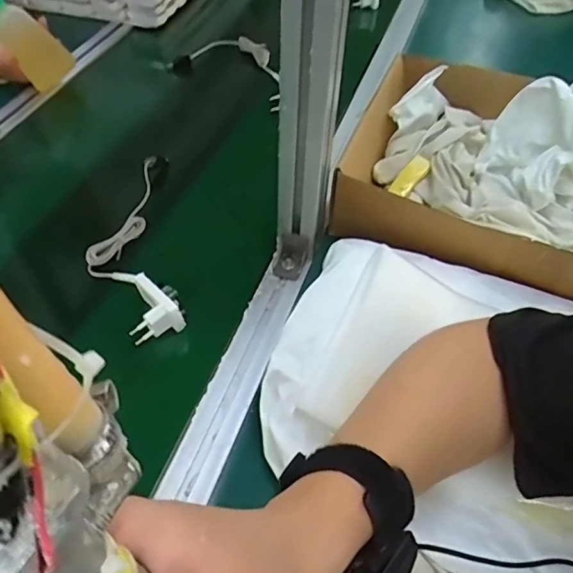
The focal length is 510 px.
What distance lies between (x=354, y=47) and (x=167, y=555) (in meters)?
1.056

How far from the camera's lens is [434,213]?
0.472 metres

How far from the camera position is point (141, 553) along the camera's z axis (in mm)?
181

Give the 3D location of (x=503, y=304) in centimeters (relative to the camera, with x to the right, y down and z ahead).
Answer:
(20.1, 1.6, 47.4)

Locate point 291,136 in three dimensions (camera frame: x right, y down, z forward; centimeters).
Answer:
(0.4, -12.7, 43.2)

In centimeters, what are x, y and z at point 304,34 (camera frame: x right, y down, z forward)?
(1.3, -18.1, 36.9)

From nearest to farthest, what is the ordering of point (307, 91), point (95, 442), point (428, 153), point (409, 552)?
point (95, 442) → point (409, 552) → point (307, 91) → point (428, 153)

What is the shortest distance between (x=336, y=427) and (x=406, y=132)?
1.313 feet

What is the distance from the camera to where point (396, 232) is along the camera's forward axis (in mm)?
518

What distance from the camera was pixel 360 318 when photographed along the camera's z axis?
0.427 m

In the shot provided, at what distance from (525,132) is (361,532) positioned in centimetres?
47.7

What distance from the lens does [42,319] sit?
2.915ft

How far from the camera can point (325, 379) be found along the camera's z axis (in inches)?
15.99

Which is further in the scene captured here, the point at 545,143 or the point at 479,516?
the point at 545,143

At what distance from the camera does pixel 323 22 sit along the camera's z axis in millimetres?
358

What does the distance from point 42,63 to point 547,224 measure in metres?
0.686

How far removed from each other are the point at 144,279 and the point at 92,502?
0.352 metres

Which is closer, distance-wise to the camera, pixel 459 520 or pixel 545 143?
pixel 459 520

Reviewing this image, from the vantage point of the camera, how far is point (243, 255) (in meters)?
0.870

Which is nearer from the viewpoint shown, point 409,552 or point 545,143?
point 409,552

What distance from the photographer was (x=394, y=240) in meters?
0.526

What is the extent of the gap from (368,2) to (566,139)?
0.612 metres

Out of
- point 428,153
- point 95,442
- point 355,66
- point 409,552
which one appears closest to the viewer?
point 95,442
